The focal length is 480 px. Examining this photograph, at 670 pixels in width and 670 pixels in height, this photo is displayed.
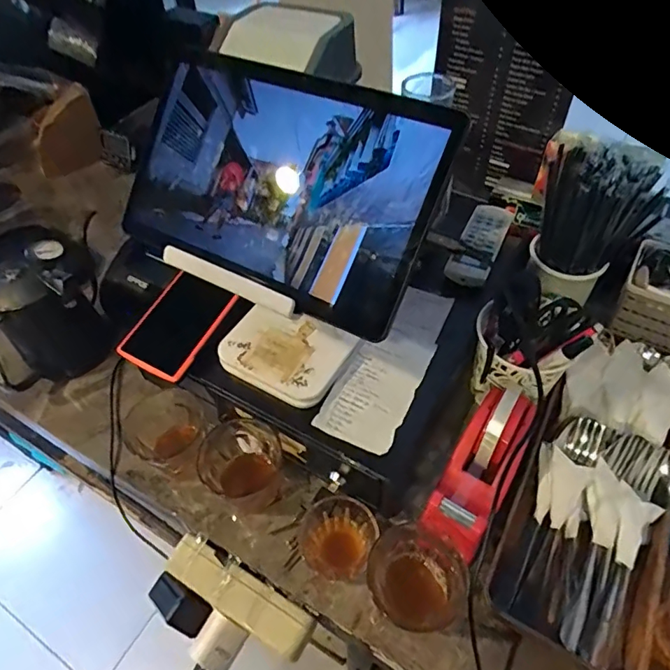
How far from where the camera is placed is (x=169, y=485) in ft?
1.726

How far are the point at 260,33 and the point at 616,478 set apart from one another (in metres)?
0.576

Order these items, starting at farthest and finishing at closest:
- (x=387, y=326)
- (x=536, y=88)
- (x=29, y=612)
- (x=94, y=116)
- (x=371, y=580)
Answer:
(x=29, y=612) → (x=94, y=116) → (x=536, y=88) → (x=371, y=580) → (x=387, y=326)

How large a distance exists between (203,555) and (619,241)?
0.539 m

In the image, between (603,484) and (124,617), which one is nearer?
(603,484)

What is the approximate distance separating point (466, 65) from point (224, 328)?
56.0 centimetres

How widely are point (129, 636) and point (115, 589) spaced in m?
0.133

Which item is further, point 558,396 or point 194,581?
point 558,396

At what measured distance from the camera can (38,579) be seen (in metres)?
1.360

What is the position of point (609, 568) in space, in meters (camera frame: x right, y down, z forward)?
(0.241, 0.205, 0.425)

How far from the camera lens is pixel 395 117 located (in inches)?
12.63

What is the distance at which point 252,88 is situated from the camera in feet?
1.189

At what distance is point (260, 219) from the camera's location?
36.2 centimetres

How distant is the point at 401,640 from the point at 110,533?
130.5 centimetres

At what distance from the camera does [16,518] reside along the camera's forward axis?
1380mm

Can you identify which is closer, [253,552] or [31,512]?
[253,552]

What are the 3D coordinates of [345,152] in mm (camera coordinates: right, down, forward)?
(7, -128, 338)

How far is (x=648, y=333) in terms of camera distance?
53.6 cm

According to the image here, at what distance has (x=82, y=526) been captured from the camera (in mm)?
1431

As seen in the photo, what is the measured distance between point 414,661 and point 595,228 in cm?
44.8

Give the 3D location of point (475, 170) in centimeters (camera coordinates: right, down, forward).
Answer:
(23.6, -27.4, 80.9)

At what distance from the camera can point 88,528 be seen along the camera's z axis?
143.5 centimetres

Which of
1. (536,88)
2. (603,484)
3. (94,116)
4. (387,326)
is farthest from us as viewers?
(94,116)
